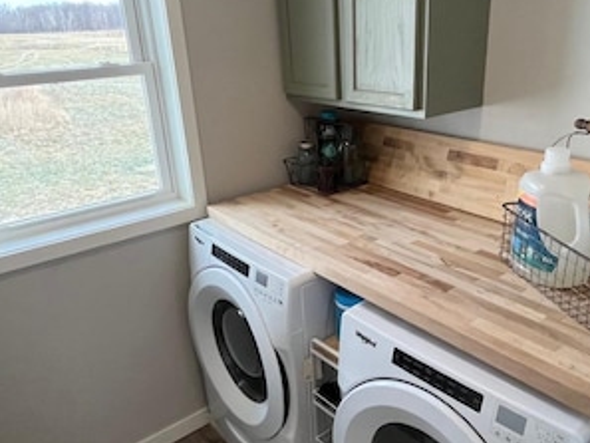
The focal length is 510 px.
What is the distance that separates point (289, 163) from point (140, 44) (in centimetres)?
69

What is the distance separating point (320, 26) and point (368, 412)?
127 cm

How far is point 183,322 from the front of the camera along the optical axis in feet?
6.74

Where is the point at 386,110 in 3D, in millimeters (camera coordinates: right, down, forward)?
(303, -356, 1644)

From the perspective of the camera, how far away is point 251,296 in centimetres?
156

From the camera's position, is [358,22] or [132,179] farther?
[132,179]

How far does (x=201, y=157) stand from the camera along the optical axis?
1912mm

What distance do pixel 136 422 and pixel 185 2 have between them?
5.13ft

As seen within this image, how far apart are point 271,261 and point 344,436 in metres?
0.53

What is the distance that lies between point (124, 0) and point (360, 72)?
82 centimetres

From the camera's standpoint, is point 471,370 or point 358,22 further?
point 358,22

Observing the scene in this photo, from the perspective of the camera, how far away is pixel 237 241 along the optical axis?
1687 millimetres

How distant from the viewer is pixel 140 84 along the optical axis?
1.86 m

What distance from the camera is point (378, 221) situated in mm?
1665

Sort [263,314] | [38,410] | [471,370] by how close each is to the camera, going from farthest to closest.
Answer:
[38,410] > [263,314] > [471,370]

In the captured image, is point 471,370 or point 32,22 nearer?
point 471,370

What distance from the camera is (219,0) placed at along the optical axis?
182 centimetres

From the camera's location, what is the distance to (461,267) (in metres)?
1.32

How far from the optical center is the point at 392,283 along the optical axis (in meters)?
1.25

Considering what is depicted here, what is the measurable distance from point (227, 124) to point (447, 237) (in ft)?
3.06

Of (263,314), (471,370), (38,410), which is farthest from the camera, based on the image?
(38,410)

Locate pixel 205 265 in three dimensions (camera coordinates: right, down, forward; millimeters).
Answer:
(-306, 158, 1823)

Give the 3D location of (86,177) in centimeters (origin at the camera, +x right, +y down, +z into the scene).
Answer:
(-72, -15, 187)
